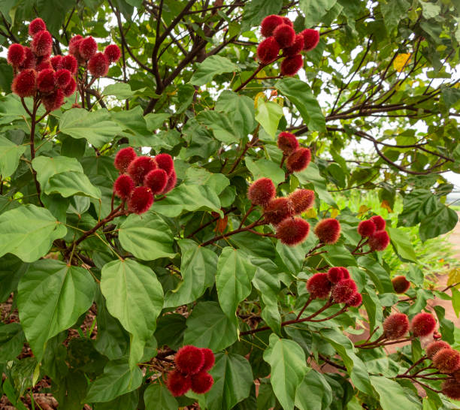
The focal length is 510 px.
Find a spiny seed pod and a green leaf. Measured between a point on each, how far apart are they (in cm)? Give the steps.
Spiny seed pod: pixel (292, 231), depth: about 71.6 cm
Green leaf: pixel (133, 301), depth: about 62.8 cm
Difference across the image: about 22.3 cm
Depth difference = 71.6 - 62.8 = 8.8 cm
Straight-line distance = sqrt(difference across the image^2 + depth difference^2) = sqrt(22.3^2 + 8.8^2) = 24.0 cm
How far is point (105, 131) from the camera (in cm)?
76.2
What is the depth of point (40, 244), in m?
0.627
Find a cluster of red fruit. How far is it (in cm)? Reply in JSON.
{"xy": [143, 178], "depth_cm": 66.6}
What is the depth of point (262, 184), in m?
0.723
